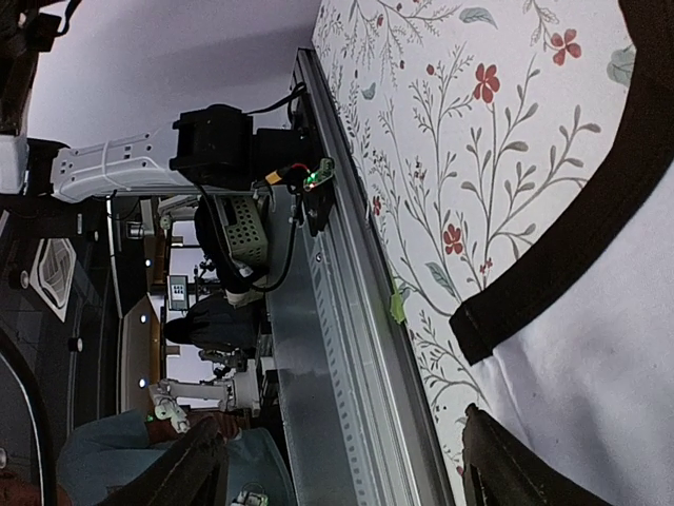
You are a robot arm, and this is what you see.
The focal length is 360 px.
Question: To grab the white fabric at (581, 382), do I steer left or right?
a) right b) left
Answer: a)

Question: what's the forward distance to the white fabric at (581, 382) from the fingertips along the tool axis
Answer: 0.7 centimeters

